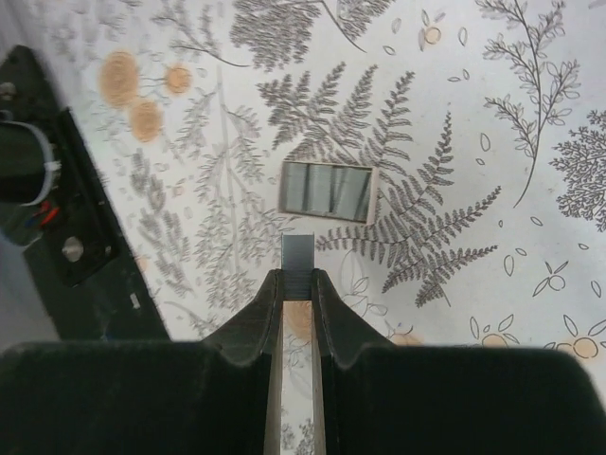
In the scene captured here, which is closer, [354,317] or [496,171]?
[354,317]

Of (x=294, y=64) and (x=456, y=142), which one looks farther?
(x=294, y=64)

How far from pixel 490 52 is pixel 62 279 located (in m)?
0.34

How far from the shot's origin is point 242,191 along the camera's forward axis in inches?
9.20

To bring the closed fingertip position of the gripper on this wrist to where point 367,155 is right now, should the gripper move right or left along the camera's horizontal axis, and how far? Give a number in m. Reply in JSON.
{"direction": "right", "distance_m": 0.036}

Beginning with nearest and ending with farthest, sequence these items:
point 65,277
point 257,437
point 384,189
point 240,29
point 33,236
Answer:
point 257,437 < point 384,189 < point 240,29 < point 65,277 < point 33,236

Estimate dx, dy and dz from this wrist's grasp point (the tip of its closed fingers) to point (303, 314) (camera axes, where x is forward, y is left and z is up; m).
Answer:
(0.074, -0.001, -0.030)

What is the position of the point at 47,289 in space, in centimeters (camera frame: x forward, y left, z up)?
(32.8, 22.8, -5.2)

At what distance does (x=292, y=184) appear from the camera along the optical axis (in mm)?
209

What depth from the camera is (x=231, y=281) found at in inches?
9.58

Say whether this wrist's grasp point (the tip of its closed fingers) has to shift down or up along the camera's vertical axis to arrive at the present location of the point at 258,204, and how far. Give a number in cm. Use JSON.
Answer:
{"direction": "up", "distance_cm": 3.6}

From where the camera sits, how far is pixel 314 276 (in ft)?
0.45

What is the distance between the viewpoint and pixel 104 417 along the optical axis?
30 millimetres

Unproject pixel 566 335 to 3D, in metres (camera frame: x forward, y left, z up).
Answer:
(0.169, -0.121, -0.048)

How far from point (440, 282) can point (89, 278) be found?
271mm

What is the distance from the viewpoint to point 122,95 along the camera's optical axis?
0.882ft

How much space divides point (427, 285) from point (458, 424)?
172mm

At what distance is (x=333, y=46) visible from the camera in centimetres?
20.2

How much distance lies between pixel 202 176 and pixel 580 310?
0.22 m

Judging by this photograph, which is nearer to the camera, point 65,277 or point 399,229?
point 399,229

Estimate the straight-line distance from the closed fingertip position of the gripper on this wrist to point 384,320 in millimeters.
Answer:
77

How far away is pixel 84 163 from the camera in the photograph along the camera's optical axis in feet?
0.95

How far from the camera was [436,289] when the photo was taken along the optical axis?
0.627 feet

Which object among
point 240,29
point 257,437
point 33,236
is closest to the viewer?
point 257,437

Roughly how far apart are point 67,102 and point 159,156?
0.11 metres

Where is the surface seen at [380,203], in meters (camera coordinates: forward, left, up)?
(0.200, -0.041, 0.015)

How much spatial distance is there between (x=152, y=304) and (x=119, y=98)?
0.504 feet
